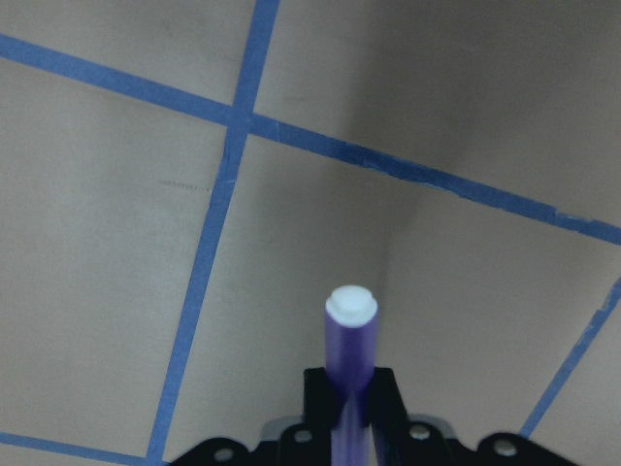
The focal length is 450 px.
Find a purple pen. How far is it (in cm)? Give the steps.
Position in the image: (350, 306)
Edges: (327, 375), (372, 375)
Span in the image = 372 - 327 = 45 px
True span ≈ 1.4 cm
Depth = focal length · true span / span in the image = 450 · 1.4 / 45 = 14.0 cm
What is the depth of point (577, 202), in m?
0.25
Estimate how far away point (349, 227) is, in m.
0.24
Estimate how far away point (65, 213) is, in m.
0.23
